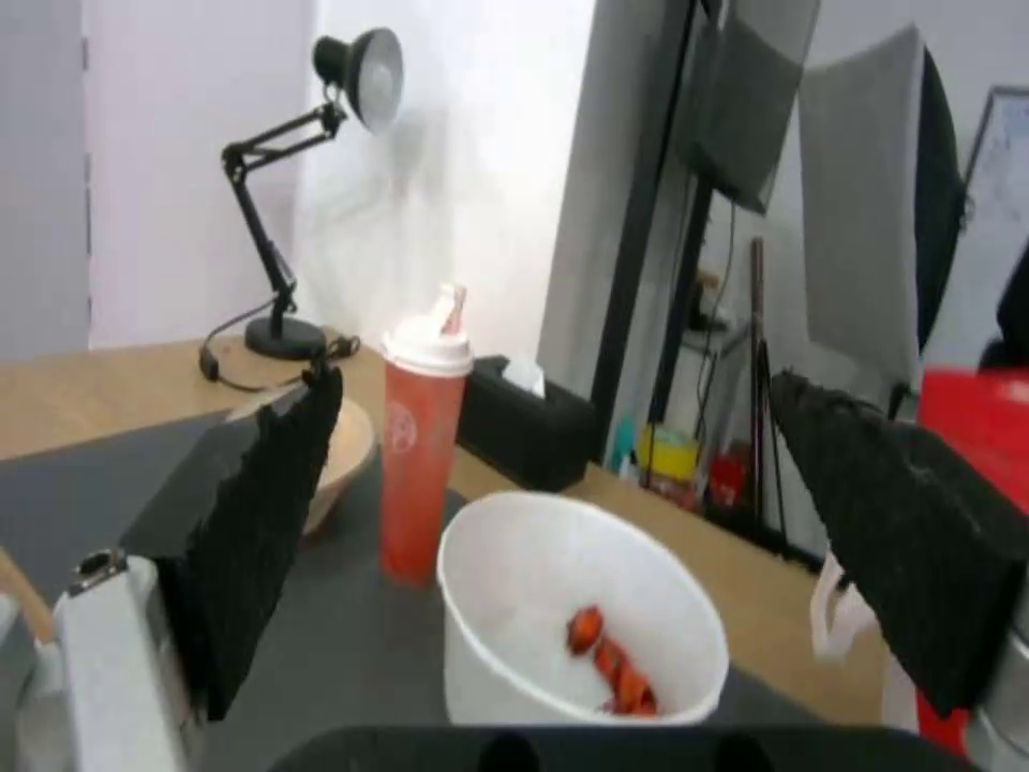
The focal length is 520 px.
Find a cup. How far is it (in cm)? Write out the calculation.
Location: (427, 360)
Opposite edges: (383, 450), (454, 451)
Span in pixels = sqrt((454 - 383)^2 + (451 - 450)^2) = 71 px
Actual span: about 6.7 cm
Distance from the camera = focal length * actual span / span in pixels = 520 * 6.7 / 71 = 49.1 cm
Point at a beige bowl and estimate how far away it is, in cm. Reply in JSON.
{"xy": [352, 443], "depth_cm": 63.2}
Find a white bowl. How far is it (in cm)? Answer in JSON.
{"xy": [526, 559], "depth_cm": 52.0}
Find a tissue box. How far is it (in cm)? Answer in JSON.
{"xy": [537, 441], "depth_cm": 73.7}
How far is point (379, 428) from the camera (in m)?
0.811
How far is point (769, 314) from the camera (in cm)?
268.1
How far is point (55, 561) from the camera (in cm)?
44.8
